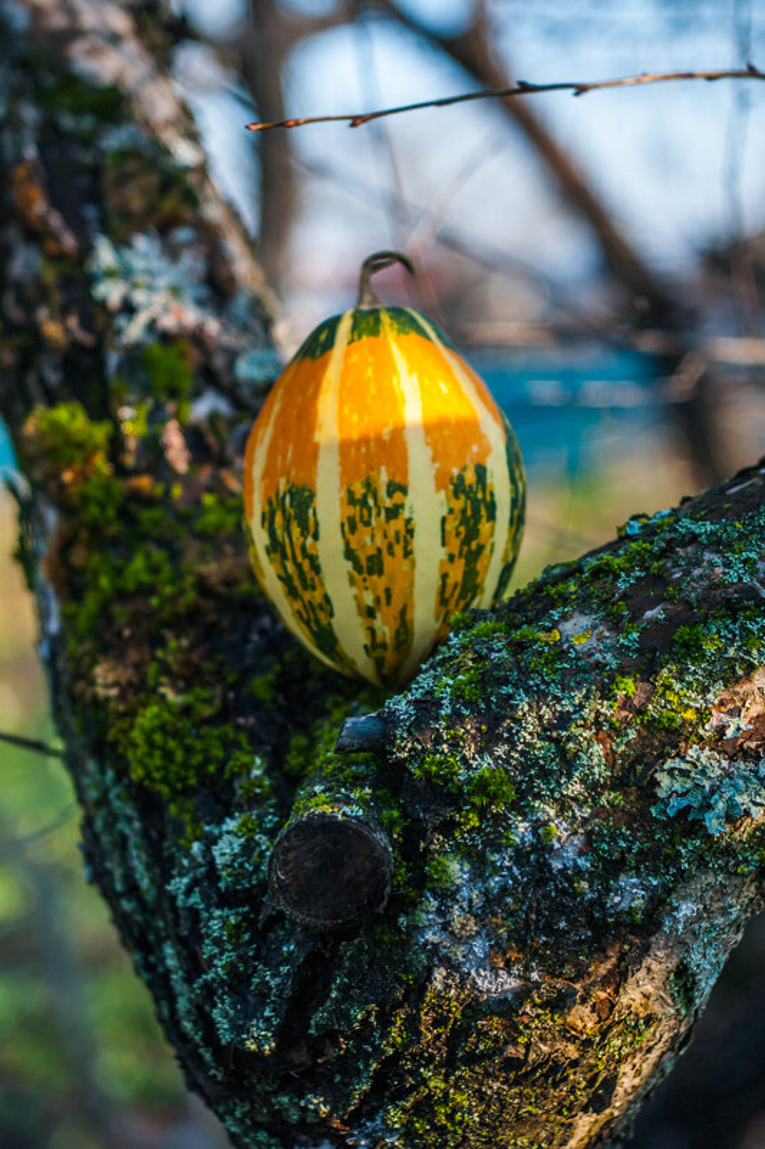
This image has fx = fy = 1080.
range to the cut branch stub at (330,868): 10.3 inches
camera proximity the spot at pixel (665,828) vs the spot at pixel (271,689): the spot at pixel (665,828)
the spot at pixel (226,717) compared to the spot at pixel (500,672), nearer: the spot at pixel (500,672)
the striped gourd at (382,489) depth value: 12.3 inches
